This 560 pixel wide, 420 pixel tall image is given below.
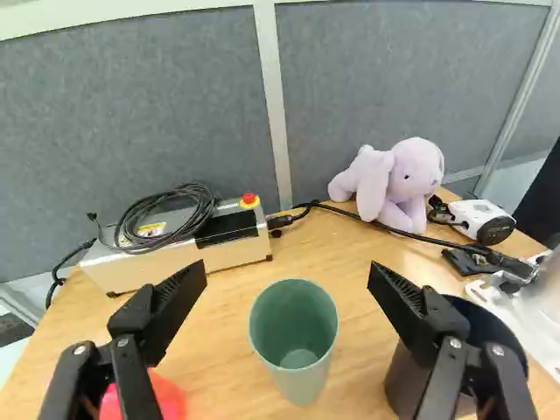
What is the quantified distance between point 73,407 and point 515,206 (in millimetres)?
1537

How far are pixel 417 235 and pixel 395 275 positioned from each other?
355mm

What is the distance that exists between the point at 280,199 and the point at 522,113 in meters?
0.89

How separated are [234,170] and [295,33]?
1.031 feet

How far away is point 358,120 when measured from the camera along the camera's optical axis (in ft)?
1.80

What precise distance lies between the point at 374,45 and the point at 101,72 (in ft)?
1.81

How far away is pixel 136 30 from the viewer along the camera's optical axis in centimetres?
34.5

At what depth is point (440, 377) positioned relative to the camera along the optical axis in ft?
0.28

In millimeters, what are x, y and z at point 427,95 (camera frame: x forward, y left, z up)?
(564, -382, 337)

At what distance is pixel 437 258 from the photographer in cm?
42.3

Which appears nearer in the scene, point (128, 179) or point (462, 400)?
point (462, 400)

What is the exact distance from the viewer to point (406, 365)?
0.18m

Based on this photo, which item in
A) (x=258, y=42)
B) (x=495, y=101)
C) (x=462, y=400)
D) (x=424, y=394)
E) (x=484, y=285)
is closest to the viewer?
(x=424, y=394)

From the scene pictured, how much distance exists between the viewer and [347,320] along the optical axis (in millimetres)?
341

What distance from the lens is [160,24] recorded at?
351mm

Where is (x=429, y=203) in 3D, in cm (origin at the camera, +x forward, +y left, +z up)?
(54.9, -37.4, 4.0)

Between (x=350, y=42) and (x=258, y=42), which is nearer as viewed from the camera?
(x=258, y=42)

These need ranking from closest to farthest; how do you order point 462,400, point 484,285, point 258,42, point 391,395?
point 462,400
point 391,395
point 484,285
point 258,42

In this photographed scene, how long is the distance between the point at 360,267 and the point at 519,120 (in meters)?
0.82

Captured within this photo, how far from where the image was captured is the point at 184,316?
14.5 centimetres

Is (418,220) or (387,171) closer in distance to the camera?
(387,171)

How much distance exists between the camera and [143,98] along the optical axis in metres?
0.40

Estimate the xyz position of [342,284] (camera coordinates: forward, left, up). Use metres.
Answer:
(0.394, -0.103, -0.126)
